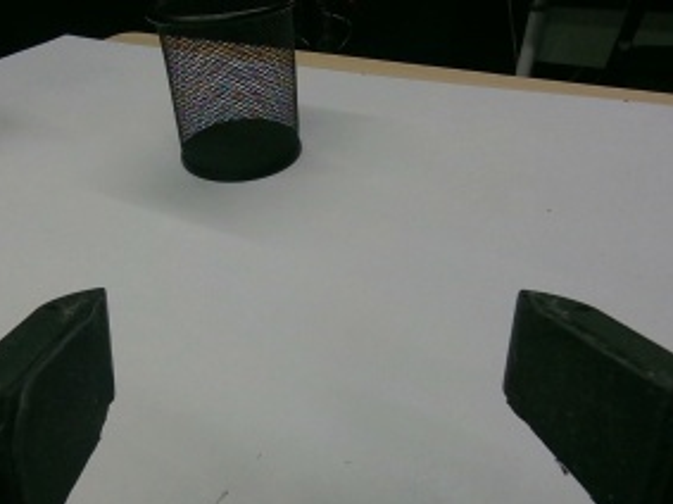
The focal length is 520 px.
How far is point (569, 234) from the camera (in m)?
0.262
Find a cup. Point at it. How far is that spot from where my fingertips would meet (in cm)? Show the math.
Where the fingertips would meet: at (306, 314), depth: about 11.2 cm
Cup: at (227, 39), depth: about 27.3 cm
Ahead = object depth - fingertip depth = 27.3 - 11.2 = 16.1 cm
Right of the fingertips: about -2.9 cm
Down from the fingertips: about -13.7 cm
Total distance = sqrt(ahead^2 + right^2 + down^2) = sqrt(16.1^2 + (-2.9)^2 + (-13.7)^2) = 21.3 cm
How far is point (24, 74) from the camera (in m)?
0.529
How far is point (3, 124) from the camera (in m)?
0.433
